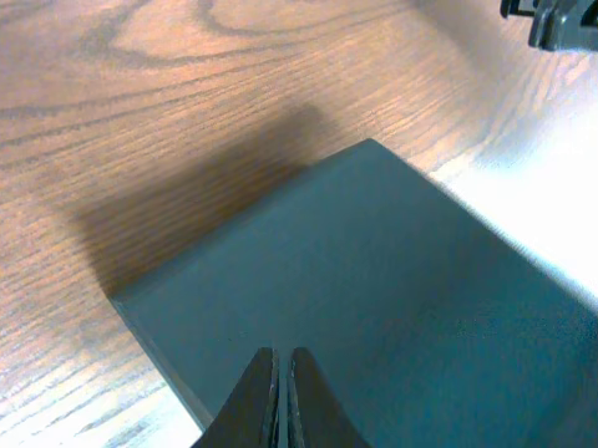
<question>Find the real distance, not the image one, between pixel [422, 39] and pixel [318, 391]. Reply in plain English.</question>
<answer>Roughly 48.6 cm in a straight line.</answer>
<question>From the camera's point of view, which is nearer: pixel [115, 108] or pixel [422, 39]? Reply in plain English.</question>
<answer>Pixel [115, 108] is nearer the lens.</answer>
<question>Who is nearer to the camera, pixel [233, 288] or pixel [318, 391]? Reply in plain English.</question>
<answer>The nearer one is pixel [318, 391].</answer>
<question>How far does pixel [132, 116] lie from the point of view of this shot? Reply in plain English.</question>
<answer>It's about 29.3 cm away.</answer>
<question>What's the range from the camera to pixel [44, 44]? Reply in plain English.</question>
<answer>26.8 cm, roughly.</answer>
<question>At what distance from the camera does pixel [16, 101] appear? Reply in plain English.</question>
<answer>Roughly 25.6 cm from the viewpoint.</answer>
